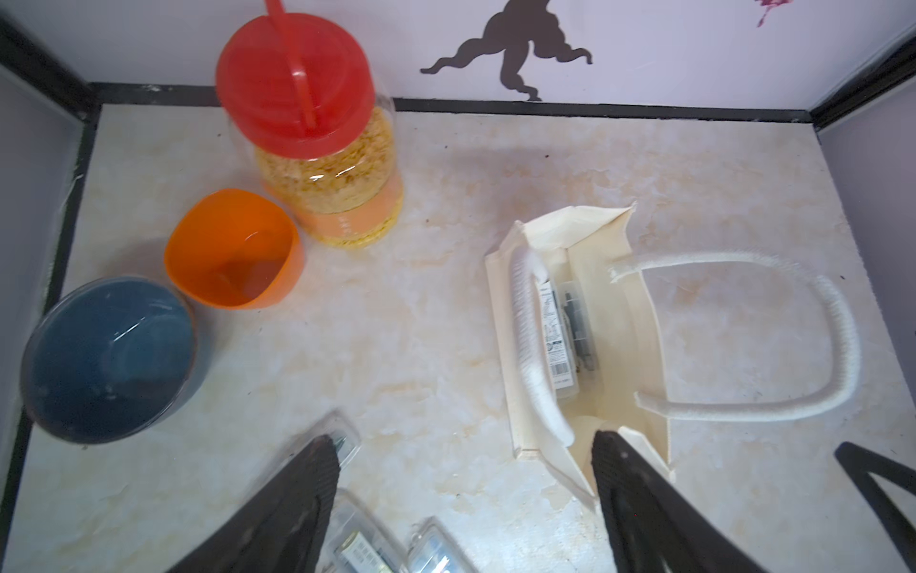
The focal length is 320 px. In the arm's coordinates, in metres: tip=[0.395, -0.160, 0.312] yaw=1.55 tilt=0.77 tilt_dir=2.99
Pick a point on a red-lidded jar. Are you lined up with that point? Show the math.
Red-lidded jar: at (297, 79)
Going straight down, the gripper lands at: (428, 399)
Offset right in the image ≈ -0.092 m
Offset up in the image ≈ 0.181 m
Image right, in the arm's axes = (cos(yaw), sin(yaw)) = (cos(1.55), sin(1.55)) = (0.021, 1.000)
Image up, in the arm's axes = (-sin(yaw), cos(yaw)) = (-1.000, 0.021)
Move = offset right × image right + offset up × image up = -0.092 × (0.021, 1.000) + 0.181 × (-1.000, 0.021) = (-0.183, -0.088) m
Goal = tip + move = (0.395, -0.160) + (-0.183, -0.088) = (0.212, -0.248) m
Length of the move = √((-0.183)² + (-0.088)²) = 0.203 m
Lined up (within 0.02 m)? 0.203 ≥ 0.02, so no
